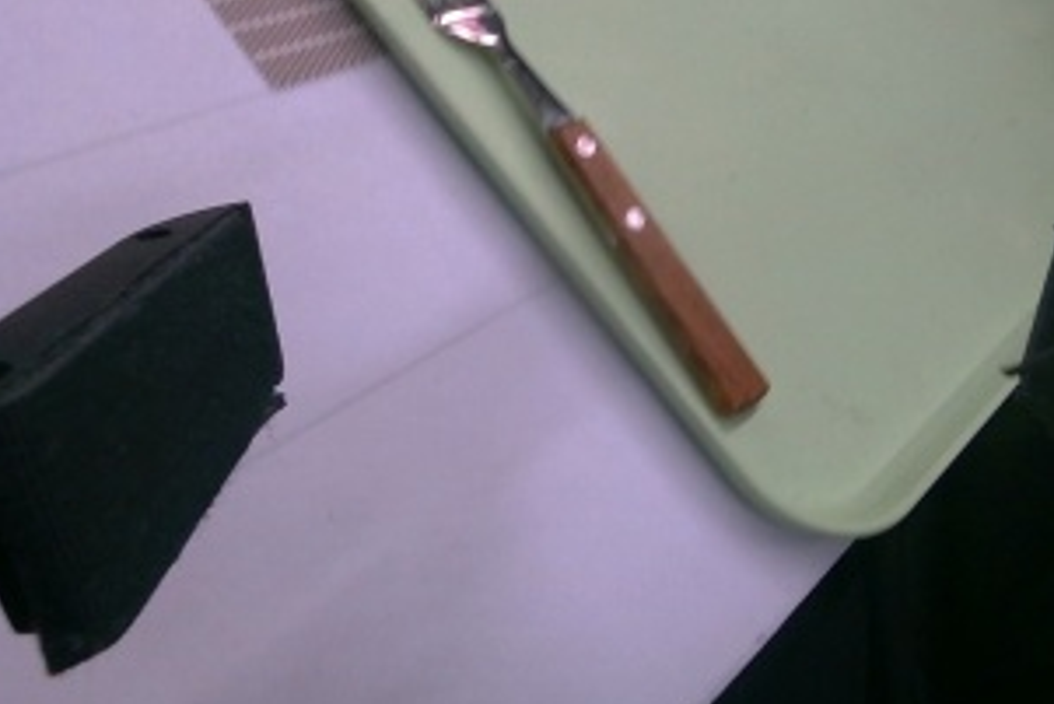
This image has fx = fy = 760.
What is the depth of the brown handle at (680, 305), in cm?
22.4
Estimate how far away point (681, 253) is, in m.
0.233
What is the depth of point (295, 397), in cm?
17.7
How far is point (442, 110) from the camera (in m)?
0.225
